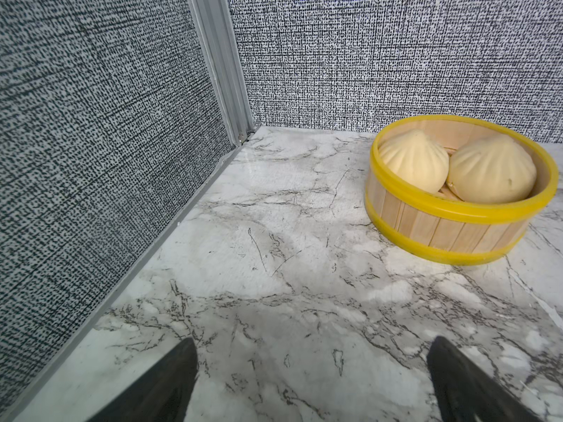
Operator: The point at (184,13) — depth? Answer in meters. Digits only.
Robot: 0.374
Operator: The point at (428,207) — depth? Answer in meters. Digits only.
Robot: 0.180
Operator: The point at (226,212) — depth? Answer in meters. Digits only.
Robot: 0.301
Operator: The point at (66,79) — depth? Answer in meters. Digits only.
Robot: 0.257
Operator: The point at (540,191) — depth? Answer in meters. Digits only.
Robot: 0.176
Operator: The point at (292,127) — depth? Answer in meters. Digits only.
Robot: 0.442
Operator: How far apart, point to point, are the point at (428,207) and the point at (292,127)? Answer in meters. Digits only.
Robot: 0.313
